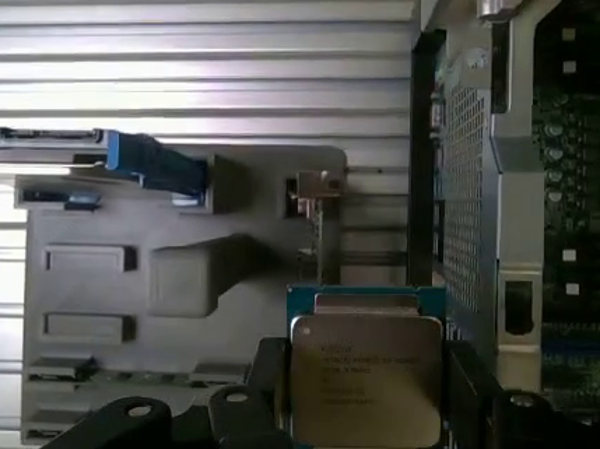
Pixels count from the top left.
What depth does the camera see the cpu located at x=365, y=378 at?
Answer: 14 centimetres
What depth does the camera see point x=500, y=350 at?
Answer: 20 centimetres
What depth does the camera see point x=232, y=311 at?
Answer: 37 centimetres
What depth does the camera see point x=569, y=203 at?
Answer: 34 centimetres
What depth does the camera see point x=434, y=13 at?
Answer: 28 centimetres
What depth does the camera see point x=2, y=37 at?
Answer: 39 centimetres
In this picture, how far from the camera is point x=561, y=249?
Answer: 34 centimetres
